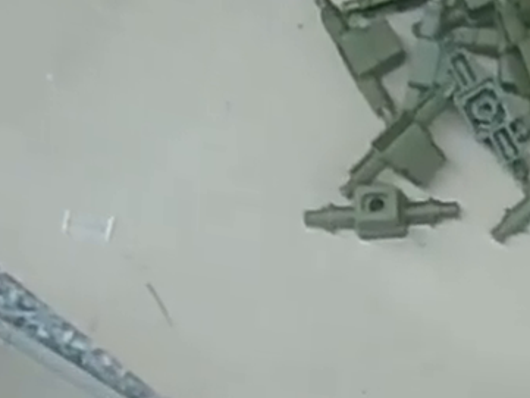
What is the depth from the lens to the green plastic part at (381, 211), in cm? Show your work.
Edges: (304, 216), (458, 205)
Real size parallel to the image plane ≈ 6.9 cm
Size in pixels = √((458 - 304)² + (216 - 205)²) = 154 px
Focal length ≈ 1100 px
Depth = focal length × real size / size in pixels = 1100 × 6.9 / 154 = 49.3 cm
